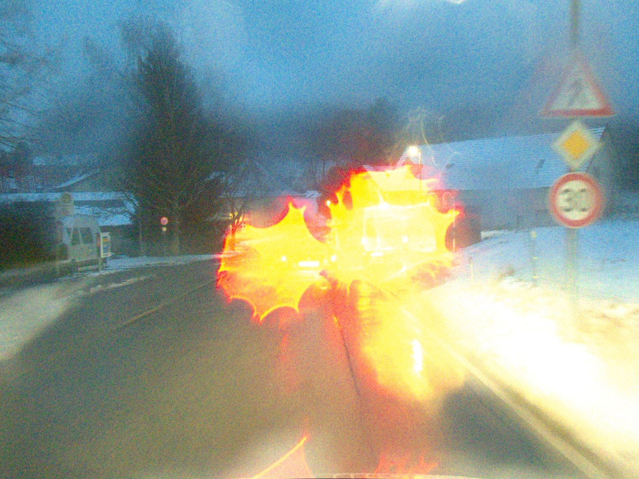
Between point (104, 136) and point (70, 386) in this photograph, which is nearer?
point (70, 386)

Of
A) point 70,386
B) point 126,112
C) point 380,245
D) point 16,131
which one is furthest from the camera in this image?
point 126,112

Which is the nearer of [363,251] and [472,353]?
[472,353]

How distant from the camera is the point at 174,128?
3747 centimetres

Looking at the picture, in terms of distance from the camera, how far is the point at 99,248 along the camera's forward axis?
28.3 metres

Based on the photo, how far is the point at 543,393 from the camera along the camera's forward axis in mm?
5954

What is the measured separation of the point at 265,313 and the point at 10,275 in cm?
1325

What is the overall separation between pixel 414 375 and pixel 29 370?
17.2 ft

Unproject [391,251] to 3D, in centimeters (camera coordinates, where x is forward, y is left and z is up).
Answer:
(2808, -317, -49)

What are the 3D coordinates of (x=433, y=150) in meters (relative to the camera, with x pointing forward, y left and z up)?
(72.57, -12.91, 9.58)

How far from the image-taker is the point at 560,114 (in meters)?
7.05

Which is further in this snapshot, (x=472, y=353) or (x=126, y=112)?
(x=126, y=112)

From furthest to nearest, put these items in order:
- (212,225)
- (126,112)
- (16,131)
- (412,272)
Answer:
(212,225), (126,112), (412,272), (16,131)

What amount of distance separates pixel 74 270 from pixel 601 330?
76.6 feet

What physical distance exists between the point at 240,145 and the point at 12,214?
17979 millimetres

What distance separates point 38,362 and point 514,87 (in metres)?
7.39

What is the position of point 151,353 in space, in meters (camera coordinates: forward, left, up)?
(9.62, 2.49, -1.61)

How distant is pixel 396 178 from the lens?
73.7m

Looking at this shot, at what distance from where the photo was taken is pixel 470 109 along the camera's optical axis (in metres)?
7.18

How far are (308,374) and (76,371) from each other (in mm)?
3249

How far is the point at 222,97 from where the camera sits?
38.5m

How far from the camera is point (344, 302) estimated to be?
16.0 meters

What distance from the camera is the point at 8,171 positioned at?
11.3m
